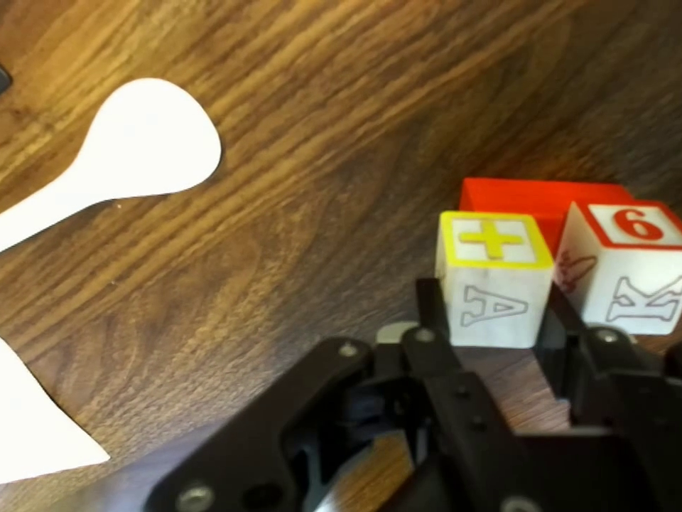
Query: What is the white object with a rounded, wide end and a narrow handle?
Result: It looks like a white spoon.
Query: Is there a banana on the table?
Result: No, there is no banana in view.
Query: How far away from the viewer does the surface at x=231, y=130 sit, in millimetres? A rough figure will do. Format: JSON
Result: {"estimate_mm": 187}
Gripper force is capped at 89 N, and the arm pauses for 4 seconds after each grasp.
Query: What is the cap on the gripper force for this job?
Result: The gripper force is capped at 89 N.
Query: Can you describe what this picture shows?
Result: A black gripper is at a white-and-yellow lettered cube beside a white-and-red cube and a red block, with a white spoon-shaped object and another white item on a wooden surface.
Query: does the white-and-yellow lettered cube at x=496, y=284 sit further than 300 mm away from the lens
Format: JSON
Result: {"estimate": false}
